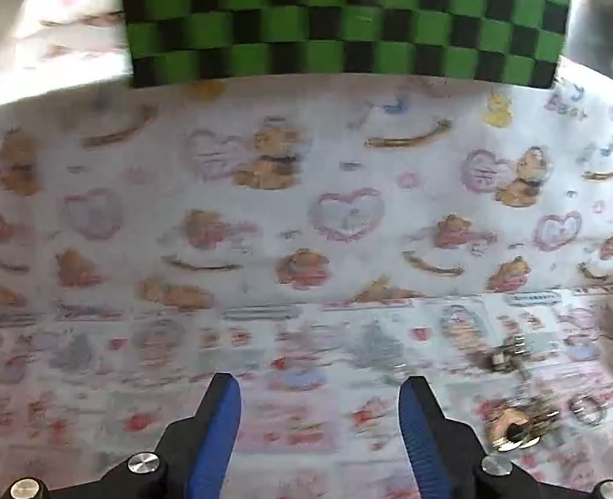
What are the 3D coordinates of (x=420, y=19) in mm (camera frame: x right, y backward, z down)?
(40, -130, -83)

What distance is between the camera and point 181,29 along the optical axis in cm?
12.7

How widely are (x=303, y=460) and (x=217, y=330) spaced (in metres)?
0.090

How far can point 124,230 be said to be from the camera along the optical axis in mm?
202

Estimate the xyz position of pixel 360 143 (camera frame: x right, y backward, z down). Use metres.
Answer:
(0.024, -0.184, -0.048)

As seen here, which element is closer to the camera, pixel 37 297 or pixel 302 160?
pixel 302 160

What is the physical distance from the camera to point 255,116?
172mm

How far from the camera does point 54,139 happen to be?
0.167 m

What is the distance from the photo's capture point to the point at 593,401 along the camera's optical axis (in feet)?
0.588

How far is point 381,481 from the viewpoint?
0.158 meters

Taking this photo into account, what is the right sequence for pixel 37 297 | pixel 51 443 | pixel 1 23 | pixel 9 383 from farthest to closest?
pixel 37 297, pixel 9 383, pixel 51 443, pixel 1 23

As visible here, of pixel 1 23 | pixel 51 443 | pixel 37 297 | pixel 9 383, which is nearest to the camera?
pixel 1 23

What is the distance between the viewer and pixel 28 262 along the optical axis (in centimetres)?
20.9

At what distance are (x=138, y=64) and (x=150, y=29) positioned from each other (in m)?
0.014

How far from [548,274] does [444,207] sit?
105 millimetres

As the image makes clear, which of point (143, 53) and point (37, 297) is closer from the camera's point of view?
point (143, 53)

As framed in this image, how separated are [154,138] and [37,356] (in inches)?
6.01

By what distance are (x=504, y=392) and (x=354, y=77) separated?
17.1cm

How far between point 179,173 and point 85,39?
0.150m

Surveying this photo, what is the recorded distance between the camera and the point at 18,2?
13.2 cm

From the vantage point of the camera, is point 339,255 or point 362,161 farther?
point 339,255

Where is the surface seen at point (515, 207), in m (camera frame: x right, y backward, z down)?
(0.115, -0.210, -0.025)

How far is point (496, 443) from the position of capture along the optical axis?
6.63 inches
